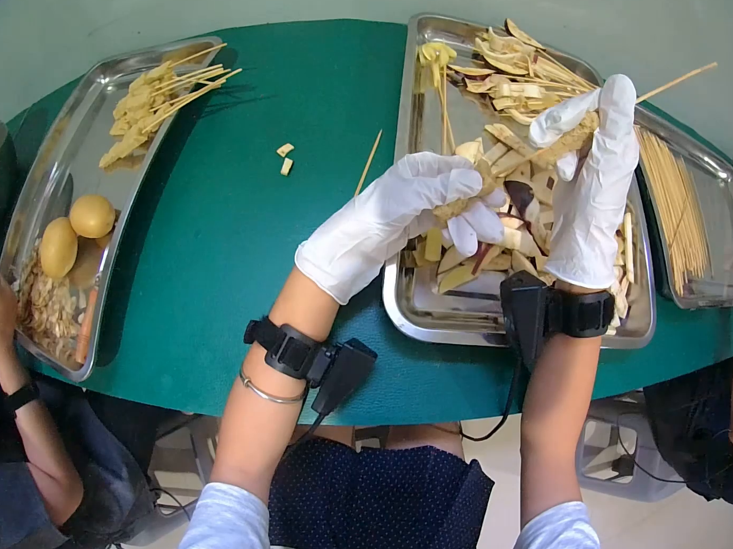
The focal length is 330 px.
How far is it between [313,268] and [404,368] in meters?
0.136

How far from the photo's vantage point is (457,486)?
0.404 metres

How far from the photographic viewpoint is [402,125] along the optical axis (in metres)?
0.320

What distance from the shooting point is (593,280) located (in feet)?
0.635

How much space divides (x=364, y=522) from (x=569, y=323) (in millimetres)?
384

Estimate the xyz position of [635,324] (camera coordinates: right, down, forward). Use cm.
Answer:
(33.3, 6.0, 30.1)

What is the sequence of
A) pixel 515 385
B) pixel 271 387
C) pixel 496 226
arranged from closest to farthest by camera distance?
1. pixel 496 226
2. pixel 271 387
3. pixel 515 385

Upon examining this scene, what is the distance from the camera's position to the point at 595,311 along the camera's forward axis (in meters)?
0.198

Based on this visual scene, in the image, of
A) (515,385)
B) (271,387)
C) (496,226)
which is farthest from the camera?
(515,385)

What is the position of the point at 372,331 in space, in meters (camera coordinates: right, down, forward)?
(0.006, 0.056, 0.316)

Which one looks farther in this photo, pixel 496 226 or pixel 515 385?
pixel 515 385

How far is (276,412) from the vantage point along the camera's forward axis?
24.8 centimetres

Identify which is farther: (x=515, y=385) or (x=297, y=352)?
(x=515, y=385)

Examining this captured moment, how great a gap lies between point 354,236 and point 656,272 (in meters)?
0.448

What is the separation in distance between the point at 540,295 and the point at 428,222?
11.2cm

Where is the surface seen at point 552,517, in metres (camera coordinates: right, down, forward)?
(0.154, 0.210, 0.187)

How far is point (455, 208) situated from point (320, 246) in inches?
4.16

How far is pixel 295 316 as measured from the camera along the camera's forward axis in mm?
250

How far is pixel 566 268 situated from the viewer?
206 mm

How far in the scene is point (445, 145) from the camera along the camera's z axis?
0.365m

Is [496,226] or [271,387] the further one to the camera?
[271,387]

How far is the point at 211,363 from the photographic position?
0.988 ft

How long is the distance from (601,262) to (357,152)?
0.918 ft
